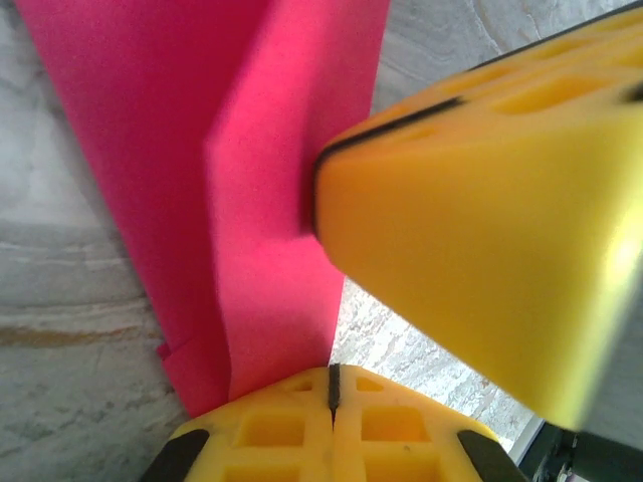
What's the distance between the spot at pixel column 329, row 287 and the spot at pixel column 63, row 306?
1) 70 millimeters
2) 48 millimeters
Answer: 2
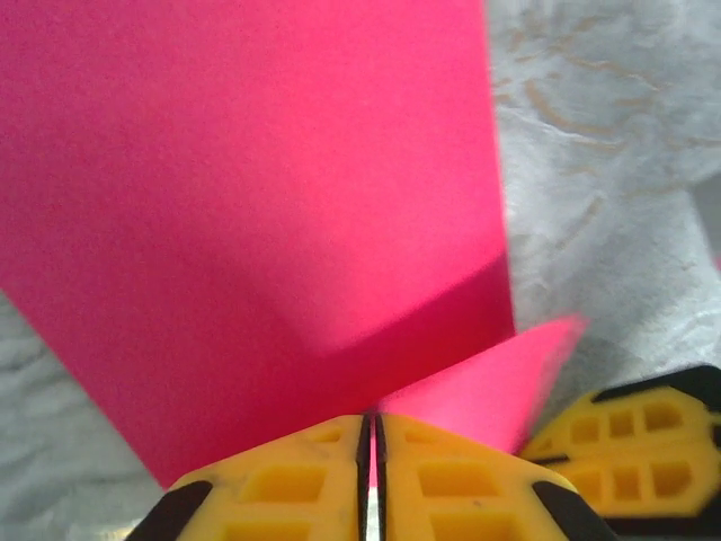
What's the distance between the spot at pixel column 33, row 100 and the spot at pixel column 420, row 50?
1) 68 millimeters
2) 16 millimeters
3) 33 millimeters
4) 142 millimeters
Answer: 1
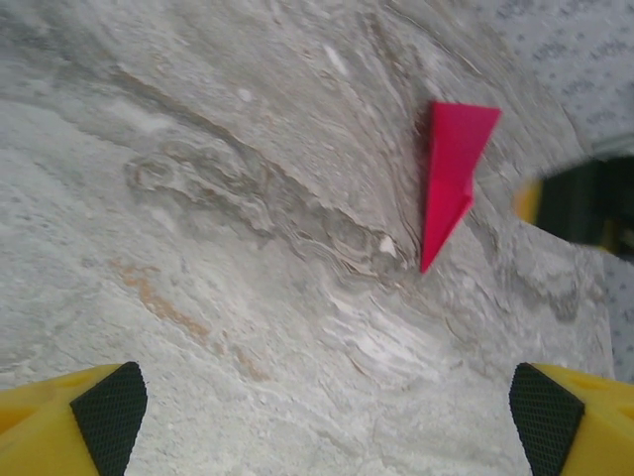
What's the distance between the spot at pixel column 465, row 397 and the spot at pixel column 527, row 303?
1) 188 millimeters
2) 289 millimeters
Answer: 1
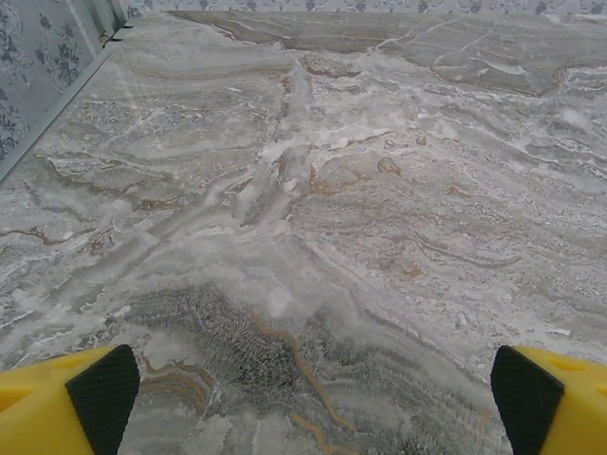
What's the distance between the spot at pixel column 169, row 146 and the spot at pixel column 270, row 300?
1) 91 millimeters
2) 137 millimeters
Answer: 2
